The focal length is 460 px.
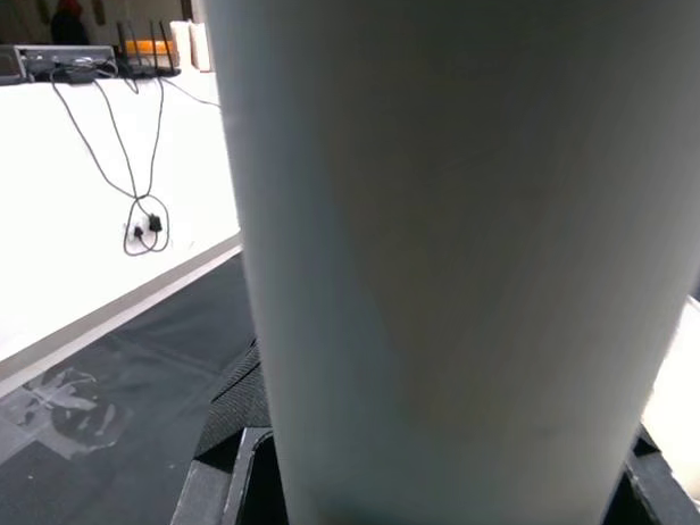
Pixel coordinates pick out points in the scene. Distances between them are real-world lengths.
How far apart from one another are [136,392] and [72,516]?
11.5cm

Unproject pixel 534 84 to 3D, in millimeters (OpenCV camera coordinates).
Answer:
(16, -15, 40)

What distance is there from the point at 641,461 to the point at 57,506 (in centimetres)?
36.5

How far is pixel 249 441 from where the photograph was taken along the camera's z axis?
0.228 feet

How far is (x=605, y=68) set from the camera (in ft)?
0.13

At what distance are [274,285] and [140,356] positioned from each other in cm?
45.3

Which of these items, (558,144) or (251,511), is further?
(251,511)

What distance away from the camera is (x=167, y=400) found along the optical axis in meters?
0.40

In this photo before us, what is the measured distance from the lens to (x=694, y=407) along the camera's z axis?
1.199ft

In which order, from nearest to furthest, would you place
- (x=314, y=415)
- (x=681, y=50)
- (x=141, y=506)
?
(x=681, y=50) → (x=314, y=415) → (x=141, y=506)

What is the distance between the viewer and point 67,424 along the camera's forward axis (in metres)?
0.37

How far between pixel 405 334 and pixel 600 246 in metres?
0.02

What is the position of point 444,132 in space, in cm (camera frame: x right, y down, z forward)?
(0.9, -1.2, 4.1)

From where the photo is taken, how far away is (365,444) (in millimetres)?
59

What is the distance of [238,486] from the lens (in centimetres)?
6.5

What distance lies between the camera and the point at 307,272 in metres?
0.05

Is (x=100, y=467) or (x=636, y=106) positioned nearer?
(x=636, y=106)

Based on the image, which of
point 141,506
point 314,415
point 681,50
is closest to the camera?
point 681,50

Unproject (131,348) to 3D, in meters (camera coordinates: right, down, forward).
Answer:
(-0.218, 0.086, 0.464)

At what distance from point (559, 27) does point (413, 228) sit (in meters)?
0.02

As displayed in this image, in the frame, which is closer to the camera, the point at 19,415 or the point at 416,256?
the point at 416,256

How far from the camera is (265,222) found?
2.01 inches

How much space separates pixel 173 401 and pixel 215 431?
0.36 m
